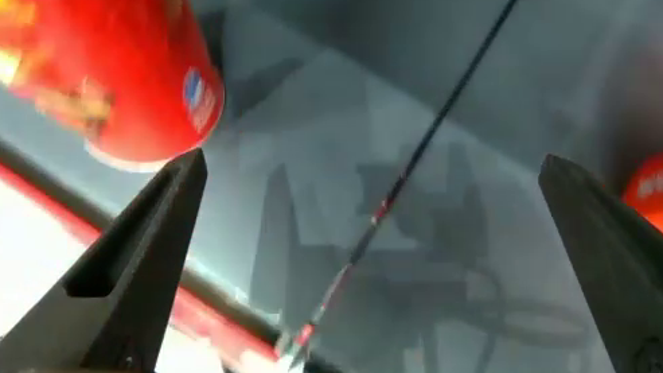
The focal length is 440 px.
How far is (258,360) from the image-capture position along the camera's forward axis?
18.7 cm

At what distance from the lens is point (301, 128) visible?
0.206 m

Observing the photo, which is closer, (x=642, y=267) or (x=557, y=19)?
(x=642, y=267)

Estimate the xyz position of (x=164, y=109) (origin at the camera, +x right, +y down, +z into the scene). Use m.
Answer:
(-0.061, -0.028, 0.161)

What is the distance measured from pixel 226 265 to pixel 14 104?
0.122 metres

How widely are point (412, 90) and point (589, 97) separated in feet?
0.293

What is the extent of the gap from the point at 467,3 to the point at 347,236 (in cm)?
13.2

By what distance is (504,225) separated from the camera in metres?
0.199

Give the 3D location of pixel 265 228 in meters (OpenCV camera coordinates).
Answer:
(-0.030, 0.019, 0.199)

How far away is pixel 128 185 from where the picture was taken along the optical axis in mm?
197

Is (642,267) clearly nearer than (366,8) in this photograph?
Yes

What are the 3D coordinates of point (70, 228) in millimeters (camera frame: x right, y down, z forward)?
(-114, 18, 195)

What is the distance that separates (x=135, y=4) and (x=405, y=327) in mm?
159

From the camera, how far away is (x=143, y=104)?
15.1 centimetres

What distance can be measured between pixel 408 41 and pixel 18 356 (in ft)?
0.640

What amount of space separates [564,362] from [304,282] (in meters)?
0.120

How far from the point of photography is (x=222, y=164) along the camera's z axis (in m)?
0.204

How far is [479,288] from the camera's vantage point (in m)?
0.195

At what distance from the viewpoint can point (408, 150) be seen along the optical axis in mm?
205

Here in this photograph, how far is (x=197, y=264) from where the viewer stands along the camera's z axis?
0.648ft
